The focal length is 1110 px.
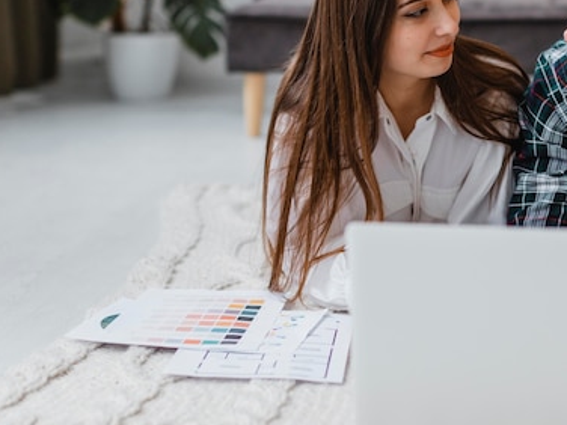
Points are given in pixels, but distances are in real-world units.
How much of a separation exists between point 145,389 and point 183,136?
1.83 meters

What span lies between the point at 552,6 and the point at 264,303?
152 centimetres

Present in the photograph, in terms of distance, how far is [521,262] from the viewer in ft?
3.61

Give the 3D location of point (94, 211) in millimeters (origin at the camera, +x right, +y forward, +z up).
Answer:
(-396, 2358, 2)

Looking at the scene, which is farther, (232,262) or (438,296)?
(232,262)

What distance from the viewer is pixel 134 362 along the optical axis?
1.49 metres

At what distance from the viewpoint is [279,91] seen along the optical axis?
1.75m

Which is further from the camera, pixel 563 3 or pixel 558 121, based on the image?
pixel 563 3

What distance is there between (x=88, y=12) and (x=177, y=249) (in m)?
1.71

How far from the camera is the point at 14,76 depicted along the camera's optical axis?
380 centimetres

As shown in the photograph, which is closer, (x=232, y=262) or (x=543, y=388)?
(x=543, y=388)

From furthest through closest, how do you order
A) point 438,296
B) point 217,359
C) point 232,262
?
point 232,262
point 217,359
point 438,296

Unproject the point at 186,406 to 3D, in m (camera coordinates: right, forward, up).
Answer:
(-0.12, 1.35, -0.23)

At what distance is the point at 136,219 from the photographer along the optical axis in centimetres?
229

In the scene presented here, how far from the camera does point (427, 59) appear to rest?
1634mm

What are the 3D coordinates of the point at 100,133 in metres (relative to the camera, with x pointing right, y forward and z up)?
(-0.52, 3.21, 0.23)

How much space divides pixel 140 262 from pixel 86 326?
318 mm

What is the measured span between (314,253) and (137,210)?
748 mm

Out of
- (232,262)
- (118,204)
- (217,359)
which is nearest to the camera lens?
(217,359)

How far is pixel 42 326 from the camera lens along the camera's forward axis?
1.69 meters

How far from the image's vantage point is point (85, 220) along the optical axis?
2289mm

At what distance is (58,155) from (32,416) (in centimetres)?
165

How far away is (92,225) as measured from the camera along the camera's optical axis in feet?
7.39
